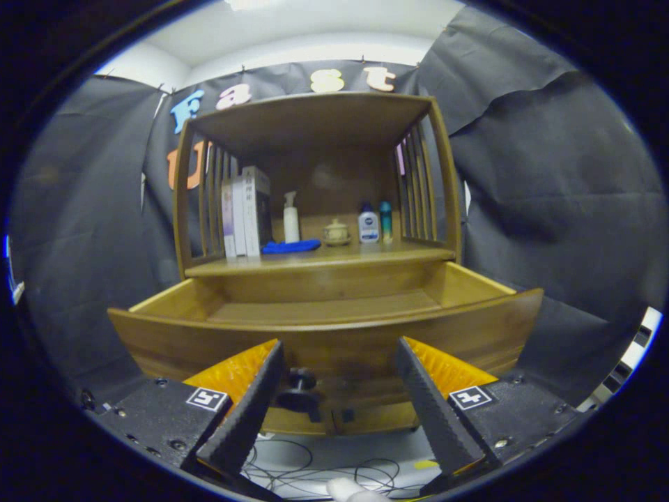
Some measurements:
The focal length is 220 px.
Depth estimate for the teal bottle, please. Write "skip" for anything that's not in the picture.
About 70.1 centimetres from the camera.
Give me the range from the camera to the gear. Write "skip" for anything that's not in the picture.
skip
Where in the image can you see a white pump bottle? Write "skip" for anything that's not in the picture.
(291,217)
Locate the blue cloth and estimate the distance from the camera (cm). Write "skip" for anything that's not in the picture.
(291,246), 57.9 centimetres
What depth does the camera see the surface at (277,300) at?
47.6 centimetres, roughly.
